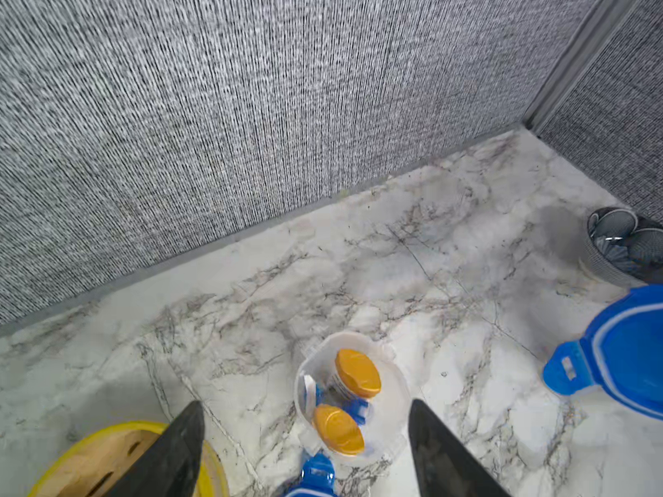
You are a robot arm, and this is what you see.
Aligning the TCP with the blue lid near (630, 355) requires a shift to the right.
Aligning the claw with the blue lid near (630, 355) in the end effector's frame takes 286 mm right and 93 mm down.
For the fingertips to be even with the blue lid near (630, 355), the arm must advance 115 mm.
